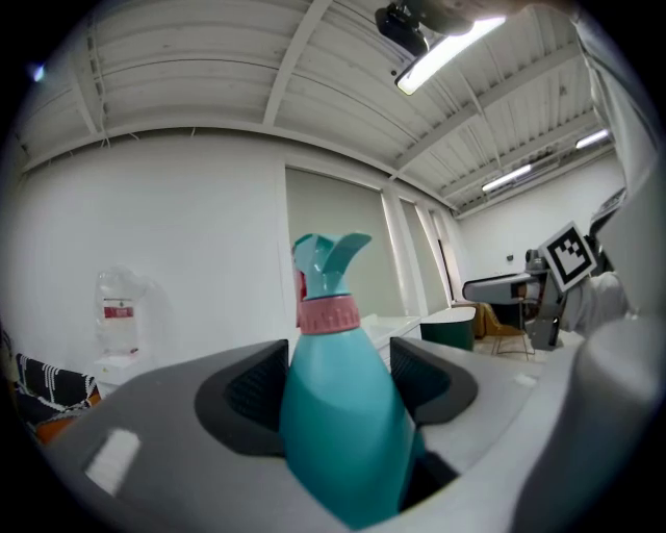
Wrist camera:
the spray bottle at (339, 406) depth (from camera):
5.1 centimeters
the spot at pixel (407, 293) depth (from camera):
193.1 centimeters
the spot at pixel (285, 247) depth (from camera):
114.6 centimeters
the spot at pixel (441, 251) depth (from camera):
302.3 centimeters
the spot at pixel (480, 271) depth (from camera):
317.2 centimeters
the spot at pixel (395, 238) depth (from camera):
207.5 centimeters
